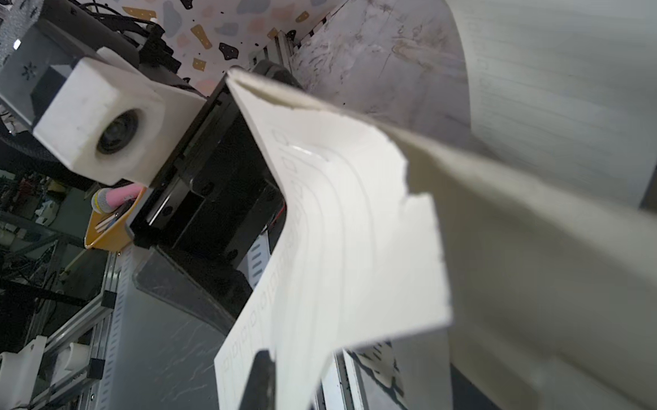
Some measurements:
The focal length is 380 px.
Of pixel (69, 160) and pixel (545, 98), the shallower in depth is pixel (69, 160).
Of pixel (240, 59) and pixel (534, 28), the shallower in depth is pixel (534, 28).
Of pixel (307, 16) and pixel (481, 53), the shallower in depth is pixel (481, 53).
The real-world distance between pixel (508, 36) and pixel (545, 98) is approximately 29 millimeters.
The picture puts pixel (508, 36) at a depth of 144 millimeters.
A straight line from pixel (240, 59) to pixel (534, 28) would be 653 millimeters long.
The real-world distance between pixel (307, 16) and pixel (481, 53) is approximately 578 millimeters.
